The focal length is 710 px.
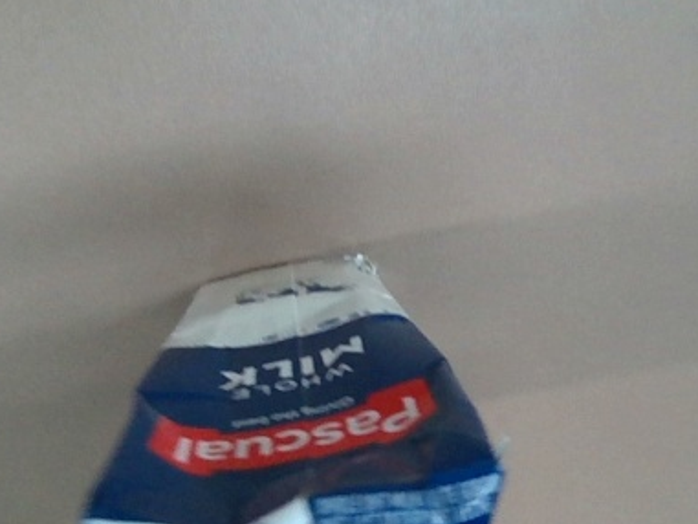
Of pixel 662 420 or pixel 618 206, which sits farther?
pixel 662 420

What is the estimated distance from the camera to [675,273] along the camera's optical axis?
0.976 ft

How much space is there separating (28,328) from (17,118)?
0.082m

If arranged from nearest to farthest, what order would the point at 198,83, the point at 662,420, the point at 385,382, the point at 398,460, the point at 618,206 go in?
the point at 398,460 < the point at 385,382 < the point at 198,83 < the point at 618,206 < the point at 662,420

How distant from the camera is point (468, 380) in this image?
303mm

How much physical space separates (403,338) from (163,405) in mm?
60

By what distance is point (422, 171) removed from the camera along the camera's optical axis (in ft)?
0.923

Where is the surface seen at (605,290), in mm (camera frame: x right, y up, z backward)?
(109, -12, -297)

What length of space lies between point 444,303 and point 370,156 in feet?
0.222

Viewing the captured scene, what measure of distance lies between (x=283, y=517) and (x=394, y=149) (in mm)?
189

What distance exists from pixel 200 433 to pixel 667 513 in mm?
271

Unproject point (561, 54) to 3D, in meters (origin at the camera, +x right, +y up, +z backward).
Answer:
(0.081, 0.079, -0.275)

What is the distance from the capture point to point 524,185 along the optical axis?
0.285m

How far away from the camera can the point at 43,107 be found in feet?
0.877

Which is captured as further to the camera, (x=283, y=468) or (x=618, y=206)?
(x=618, y=206)

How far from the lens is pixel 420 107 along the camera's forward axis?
27.6cm

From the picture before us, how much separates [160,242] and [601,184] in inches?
7.01

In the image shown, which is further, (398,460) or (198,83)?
(198,83)

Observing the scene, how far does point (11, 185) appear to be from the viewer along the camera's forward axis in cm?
27.3

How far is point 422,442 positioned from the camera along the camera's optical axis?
0.126 metres

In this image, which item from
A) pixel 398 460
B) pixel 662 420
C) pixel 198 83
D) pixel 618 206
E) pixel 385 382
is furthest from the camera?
pixel 662 420

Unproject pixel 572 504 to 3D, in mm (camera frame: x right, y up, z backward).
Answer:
(104, -113, -320)

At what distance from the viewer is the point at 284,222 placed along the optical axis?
0.927 feet
